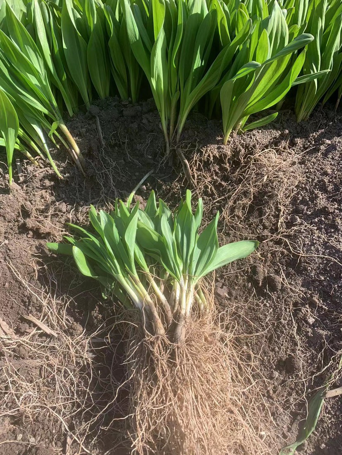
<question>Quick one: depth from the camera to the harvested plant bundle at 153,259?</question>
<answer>63.3 centimetres.</answer>
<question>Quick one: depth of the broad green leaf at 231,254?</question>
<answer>61.8 centimetres.</answer>
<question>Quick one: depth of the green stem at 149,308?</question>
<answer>59.4 centimetres.</answer>
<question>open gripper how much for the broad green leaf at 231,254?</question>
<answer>2.6 centimetres.</answer>
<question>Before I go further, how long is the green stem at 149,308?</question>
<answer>9.5 centimetres.</answer>
